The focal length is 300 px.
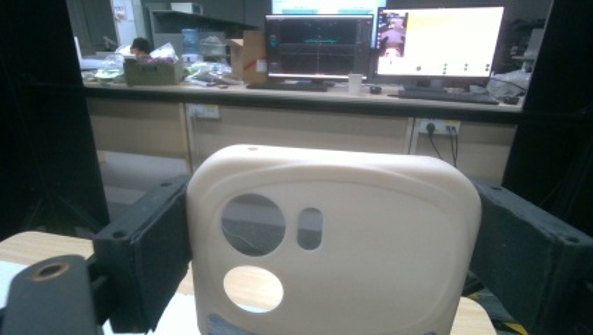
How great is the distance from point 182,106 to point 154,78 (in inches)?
8.50

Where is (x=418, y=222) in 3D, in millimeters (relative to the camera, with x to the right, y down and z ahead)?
(33, 14, 80)

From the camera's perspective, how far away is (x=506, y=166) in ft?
3.58

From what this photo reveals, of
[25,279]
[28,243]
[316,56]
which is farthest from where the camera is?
[316,56]

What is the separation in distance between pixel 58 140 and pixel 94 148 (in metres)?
0.14

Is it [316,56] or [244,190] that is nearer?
[244,190]

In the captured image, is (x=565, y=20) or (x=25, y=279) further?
(x=565, y=20)

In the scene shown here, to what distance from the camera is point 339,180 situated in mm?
79

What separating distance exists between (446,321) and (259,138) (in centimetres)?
161.0

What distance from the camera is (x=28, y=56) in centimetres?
114.4

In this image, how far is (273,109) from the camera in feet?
5.21

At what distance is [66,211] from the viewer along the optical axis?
137.3 cm

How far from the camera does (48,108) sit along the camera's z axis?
47.46 inches

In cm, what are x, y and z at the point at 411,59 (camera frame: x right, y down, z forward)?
(64.9, -61.7, 169.2)

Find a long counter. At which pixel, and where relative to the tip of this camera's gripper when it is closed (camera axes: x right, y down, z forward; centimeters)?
(294, 95), offset (-1.5, -27.2, 97.5)

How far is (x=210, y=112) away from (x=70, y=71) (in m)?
0.63

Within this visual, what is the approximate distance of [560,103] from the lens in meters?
0.94

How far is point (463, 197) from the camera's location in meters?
0.08
